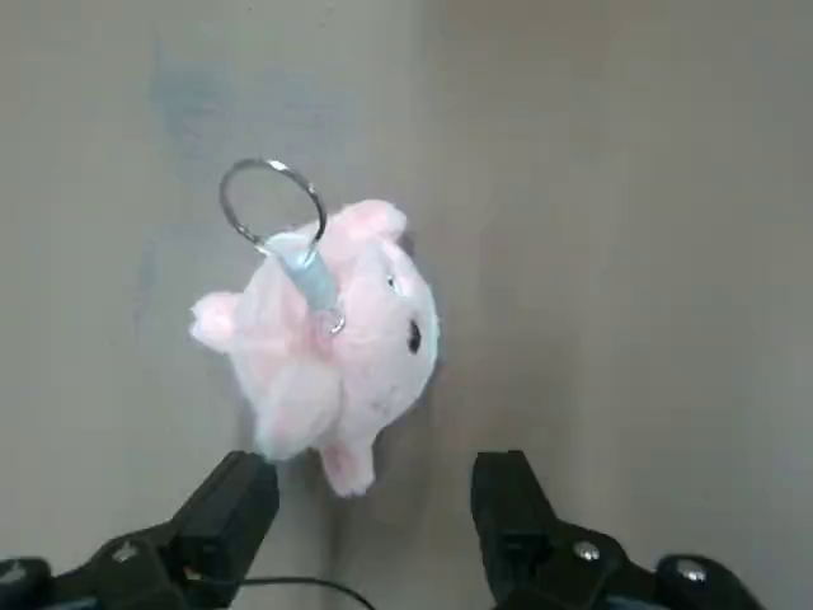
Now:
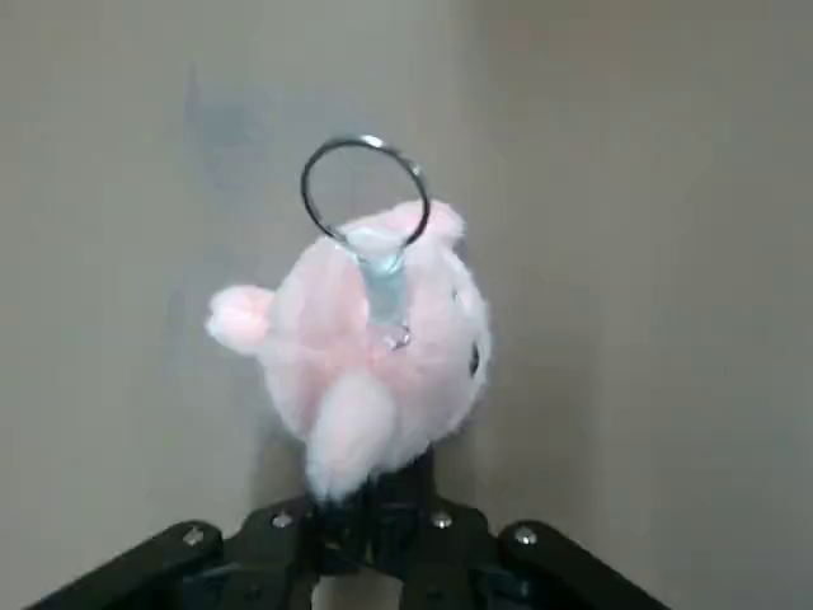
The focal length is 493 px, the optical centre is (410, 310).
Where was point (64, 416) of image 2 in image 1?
[37, 373]
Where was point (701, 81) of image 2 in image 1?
[646, 55]
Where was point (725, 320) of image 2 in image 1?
[666, 280]
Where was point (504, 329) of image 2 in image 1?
[459, 289]
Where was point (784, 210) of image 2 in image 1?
[721, 177]
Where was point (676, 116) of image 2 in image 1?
[622, 88]
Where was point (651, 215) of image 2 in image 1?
[597, 181]
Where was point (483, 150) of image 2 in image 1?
[439, 119]
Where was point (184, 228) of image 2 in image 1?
[152, 193]
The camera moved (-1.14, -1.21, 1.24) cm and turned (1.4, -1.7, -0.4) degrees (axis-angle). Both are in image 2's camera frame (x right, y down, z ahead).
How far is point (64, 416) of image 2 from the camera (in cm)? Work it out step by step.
In image 1: (37, 373)
Lens distortion: small
Corrected for the turn = (37, 373) rotated by (-1.4, 1.7, 0.4) degrees = (58, 381)
Parallax in y = 381 − 416 = -35 px
Pixels from centre = 381 − 310 = 71 px
Depth = (focal length × move down − pixels from centre × move ahead) / parallax = (493 × (-1.21) − 71 × 1.24) / (-35) = (-596.53 − 88.04) / (-35) = -684.57 / (-35) = 19.6 cm
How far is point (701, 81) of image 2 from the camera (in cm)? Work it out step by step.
In image 1: (646, 55)
Lens distortion: small
Corrected for the turn = (646, 55) rotated by (-1.4, 1.7, 0.4) degrees = (663, 68)
Parallax in x = 663 − 701 = -38 px
Pixels from centre = 663 − 410 = 253 px
Depth = (focal length × move right − pixels from centre × move ahead) / parallax = (493 × (-1.14) − 253 × 1.24) / (-38) = (-562.02 − 313.72) / (-38) = -875.74 / (-38) = 23.0 cm
